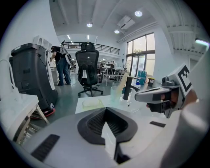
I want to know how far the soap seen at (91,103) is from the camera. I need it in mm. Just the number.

282

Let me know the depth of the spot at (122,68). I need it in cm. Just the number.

212.9

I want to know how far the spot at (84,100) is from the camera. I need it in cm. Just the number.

29.9

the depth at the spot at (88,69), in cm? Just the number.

89.2

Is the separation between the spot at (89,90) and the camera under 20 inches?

no

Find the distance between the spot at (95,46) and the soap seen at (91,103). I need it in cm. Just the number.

614.7

